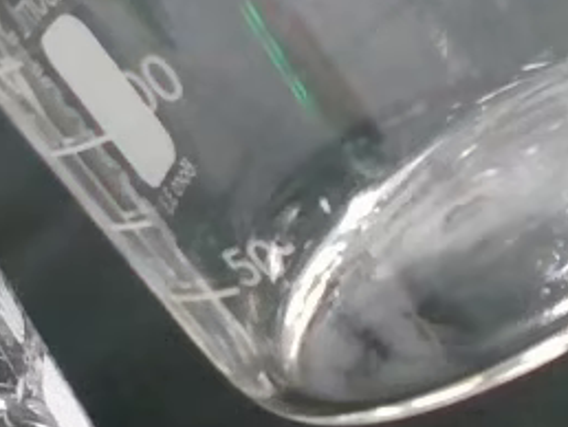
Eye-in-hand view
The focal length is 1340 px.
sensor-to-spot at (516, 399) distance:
23.3 centimetres
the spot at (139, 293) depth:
28.7 centimetres
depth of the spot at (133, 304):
28.5 centimetres
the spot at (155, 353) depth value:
27.0 centimetres
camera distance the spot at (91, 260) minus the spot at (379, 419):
6.4 centimetres
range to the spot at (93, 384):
26.9 centimetres
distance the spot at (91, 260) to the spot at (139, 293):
2.0 centimetres
